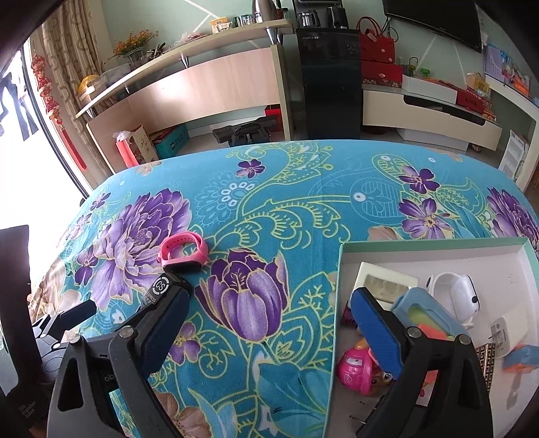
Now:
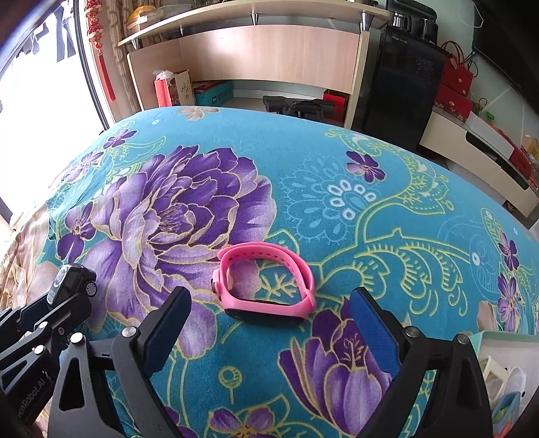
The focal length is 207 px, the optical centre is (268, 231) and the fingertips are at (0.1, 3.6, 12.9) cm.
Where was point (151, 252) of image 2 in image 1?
[131, 258]
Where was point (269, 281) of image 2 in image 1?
[188, 252]
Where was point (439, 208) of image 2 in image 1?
[314, 173]
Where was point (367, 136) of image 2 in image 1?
[261, 144]
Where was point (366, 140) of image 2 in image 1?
[257, 148]
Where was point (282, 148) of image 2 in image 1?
[197, 177]
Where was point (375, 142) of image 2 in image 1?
[264, 147]
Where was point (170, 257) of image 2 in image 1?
[140, 257]
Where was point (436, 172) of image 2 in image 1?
[319, 147]
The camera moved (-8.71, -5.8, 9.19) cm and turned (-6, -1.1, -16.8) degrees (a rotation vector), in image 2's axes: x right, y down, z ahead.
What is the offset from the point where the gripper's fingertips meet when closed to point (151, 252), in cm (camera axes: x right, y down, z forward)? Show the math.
Match in image 1: (131, 258)
Lens distortion: too large to triangulate
Depth ~ 14.1 cm
Right of the camera ~ -9.1 cm
Down from the camera ~ 1.6 cm
From the fingertips = (right, down, depth) - fingertips = (-9.1, 1.6, 14.1) - (0.1, 3.6, 12.9) = (-9.2, -2.0, 1.2) cm
Between the fingers? no
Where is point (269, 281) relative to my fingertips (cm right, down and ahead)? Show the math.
Match in image 1: (188, 252)
Lens distortion: too large to triangulate
Depth ~ 13.0 cm
Right of the camera = (x - centre x) * depth / focal length = (269 - 268) * 13.0 / 207 = 0.1 cm
Down from the camera = (y - centre y) * depth / focal length = (281 - 231) * 13.0 / 207 = 3.1 cm
From the fingertips = (right, down, depth) - fingertips = (0.1, 3.1, 13.0) - (0.1, 3.6, 12.9) = (0.0, -0.5, 0.1) cm
Between the fingers? yes
